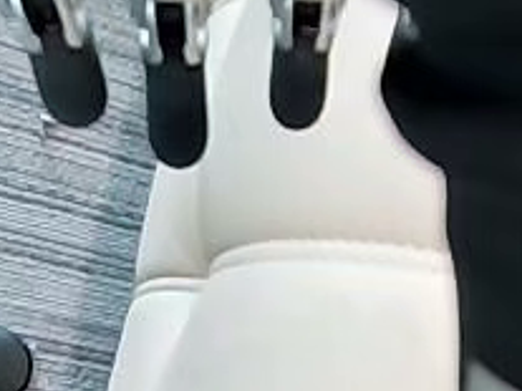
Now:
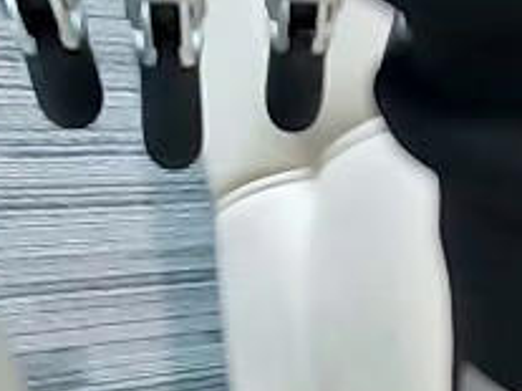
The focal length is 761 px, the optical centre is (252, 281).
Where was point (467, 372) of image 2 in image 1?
on the gripper
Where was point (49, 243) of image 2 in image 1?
out of view
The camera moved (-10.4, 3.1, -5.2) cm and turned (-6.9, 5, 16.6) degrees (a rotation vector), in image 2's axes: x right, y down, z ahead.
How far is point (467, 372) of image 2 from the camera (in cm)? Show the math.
Same point in image 1: it moves with the camera, so can't triangulate
Depth ≈ 7.7 cm
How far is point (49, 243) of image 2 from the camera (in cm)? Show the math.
Same point in image 1: out of view, so can't triangulate
Depth ≈ 60.5 cm
